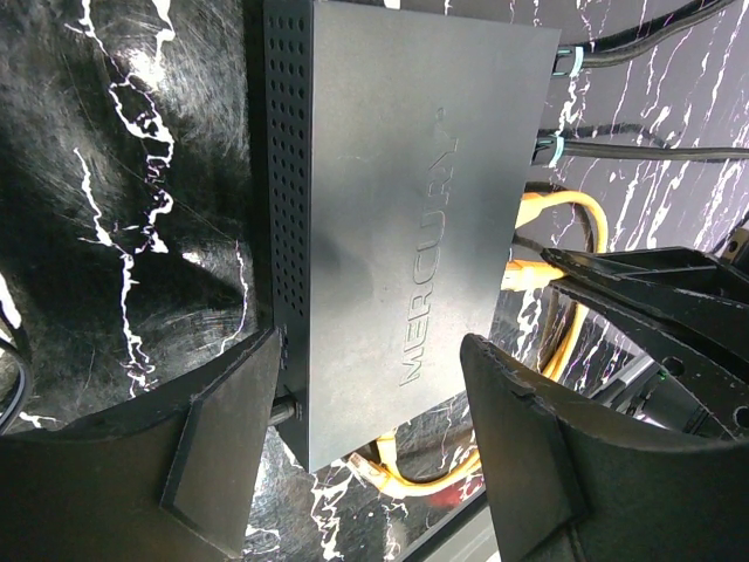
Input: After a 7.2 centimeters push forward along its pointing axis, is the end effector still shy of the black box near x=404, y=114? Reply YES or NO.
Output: NO
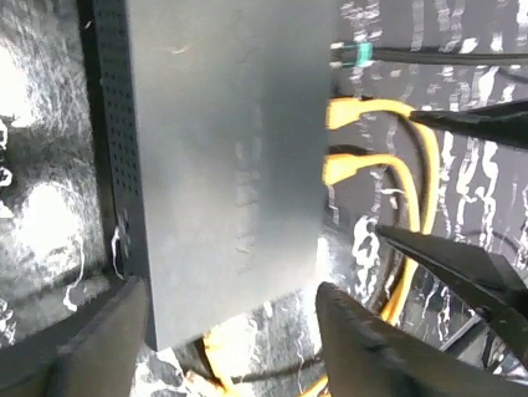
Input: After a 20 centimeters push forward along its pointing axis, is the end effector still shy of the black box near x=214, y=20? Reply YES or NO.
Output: NO
